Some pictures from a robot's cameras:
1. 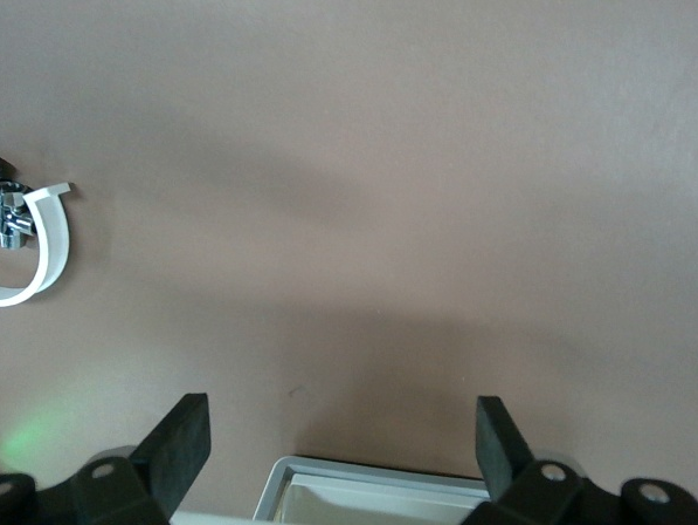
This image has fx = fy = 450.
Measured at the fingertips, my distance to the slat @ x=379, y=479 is 12.5 in.
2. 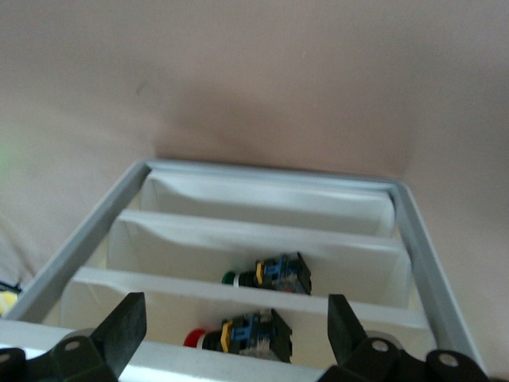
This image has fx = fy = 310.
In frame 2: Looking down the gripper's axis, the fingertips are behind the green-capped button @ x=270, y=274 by 4.0 in.
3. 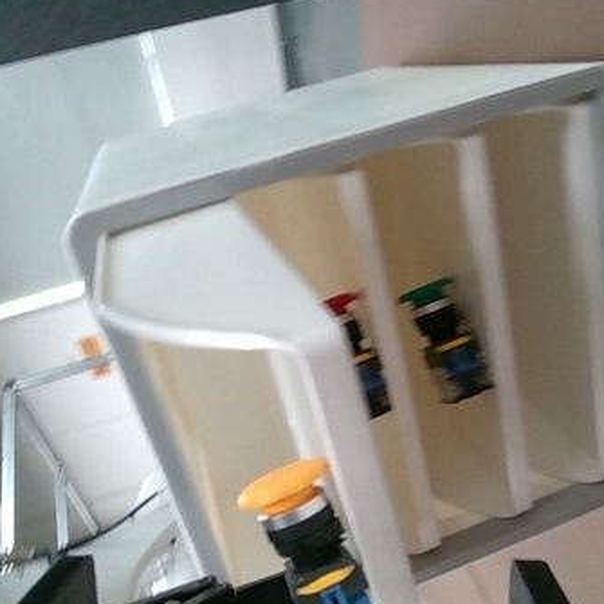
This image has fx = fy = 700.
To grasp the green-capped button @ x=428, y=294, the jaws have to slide right.
